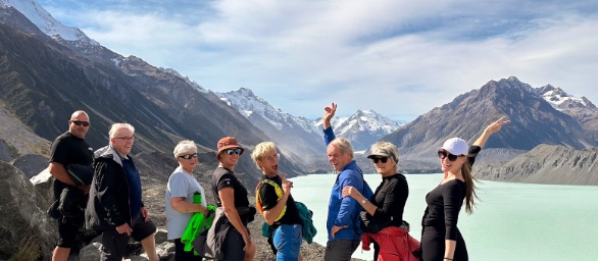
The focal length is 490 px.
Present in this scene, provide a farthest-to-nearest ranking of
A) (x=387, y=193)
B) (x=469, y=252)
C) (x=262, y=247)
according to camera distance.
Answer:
(x=469, y=252), (x=262, y=247), (x=387, y=193)

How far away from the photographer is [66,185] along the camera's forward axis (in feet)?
22.1

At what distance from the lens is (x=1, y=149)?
68.1 m

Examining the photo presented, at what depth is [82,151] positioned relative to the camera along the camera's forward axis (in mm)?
6725

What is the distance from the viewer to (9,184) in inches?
342

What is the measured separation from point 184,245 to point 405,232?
9.13 ft

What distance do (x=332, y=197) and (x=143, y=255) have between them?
3582 mm

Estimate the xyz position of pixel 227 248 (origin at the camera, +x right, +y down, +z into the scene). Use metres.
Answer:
(-0.82, 1.35, 5.53)

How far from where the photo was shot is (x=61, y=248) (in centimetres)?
657

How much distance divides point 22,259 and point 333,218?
593 cm

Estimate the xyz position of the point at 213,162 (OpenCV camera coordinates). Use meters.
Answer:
(-13.18, 4.98, 74.85)

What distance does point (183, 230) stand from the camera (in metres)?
6.16

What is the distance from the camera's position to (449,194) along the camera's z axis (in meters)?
4.80

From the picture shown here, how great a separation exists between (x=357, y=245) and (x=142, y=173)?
5299 cm

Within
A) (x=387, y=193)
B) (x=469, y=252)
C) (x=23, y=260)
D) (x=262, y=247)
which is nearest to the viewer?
(x=387, y=193)

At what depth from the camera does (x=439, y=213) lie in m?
4.94

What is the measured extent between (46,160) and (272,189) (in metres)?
32.7

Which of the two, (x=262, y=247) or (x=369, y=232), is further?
(x=262, y=247)

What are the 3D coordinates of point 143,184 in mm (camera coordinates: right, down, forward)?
(-14449, 4981, 44834)

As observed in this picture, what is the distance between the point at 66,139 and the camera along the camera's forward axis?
21.8 ft

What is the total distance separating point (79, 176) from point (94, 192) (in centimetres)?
84

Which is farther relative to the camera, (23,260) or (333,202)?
(23,260)

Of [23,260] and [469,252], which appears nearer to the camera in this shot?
[23,260]
